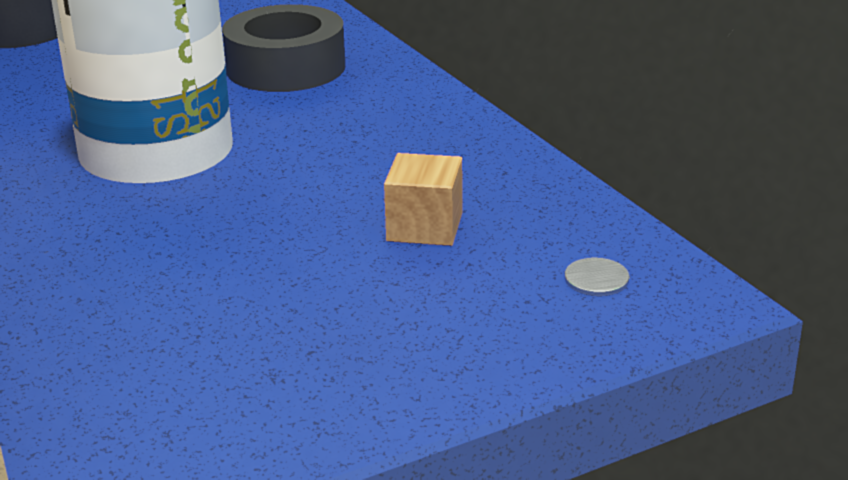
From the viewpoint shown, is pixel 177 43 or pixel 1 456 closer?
pixel 1 456

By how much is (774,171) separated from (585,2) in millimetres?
225

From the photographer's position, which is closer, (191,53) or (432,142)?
(191,53)

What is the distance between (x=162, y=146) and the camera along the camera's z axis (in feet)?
1.494

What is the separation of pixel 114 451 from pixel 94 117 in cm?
15.7

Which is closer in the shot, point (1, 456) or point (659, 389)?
point (1, 456)

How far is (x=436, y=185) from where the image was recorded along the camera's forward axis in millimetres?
409

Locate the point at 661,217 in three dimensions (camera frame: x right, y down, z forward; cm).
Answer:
(17.7, -1.7, 97.5)

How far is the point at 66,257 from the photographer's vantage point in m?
0.417

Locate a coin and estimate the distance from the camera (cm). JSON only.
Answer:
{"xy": [596, 276], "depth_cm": 39.8}

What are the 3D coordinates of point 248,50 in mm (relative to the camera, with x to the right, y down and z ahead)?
(-70, -76, 522)

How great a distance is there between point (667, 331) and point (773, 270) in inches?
20.65

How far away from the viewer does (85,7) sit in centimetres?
43.1

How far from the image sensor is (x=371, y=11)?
1351 millimetres

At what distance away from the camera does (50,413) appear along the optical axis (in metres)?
0.347

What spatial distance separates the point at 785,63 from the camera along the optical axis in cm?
81.2

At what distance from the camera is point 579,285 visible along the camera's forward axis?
0.393 metres
